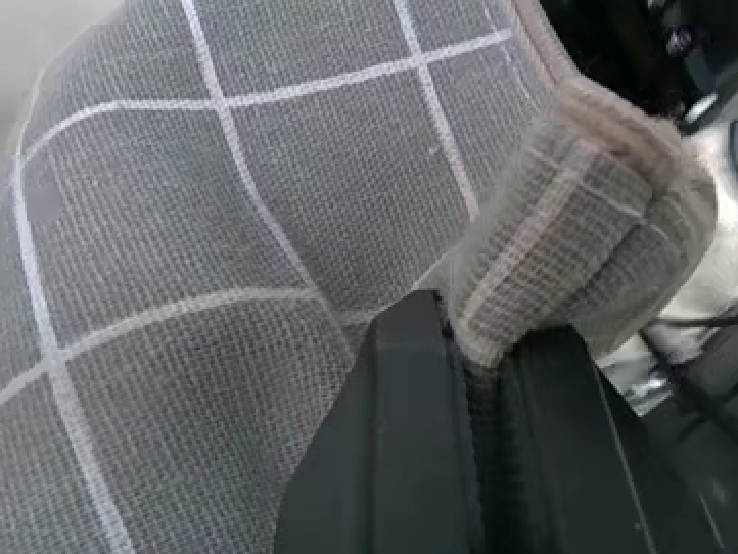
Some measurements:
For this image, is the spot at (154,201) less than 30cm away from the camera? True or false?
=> True
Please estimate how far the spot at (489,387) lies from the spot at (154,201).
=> It comes to 6.5cm.
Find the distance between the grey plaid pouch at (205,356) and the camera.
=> 10.3cm.
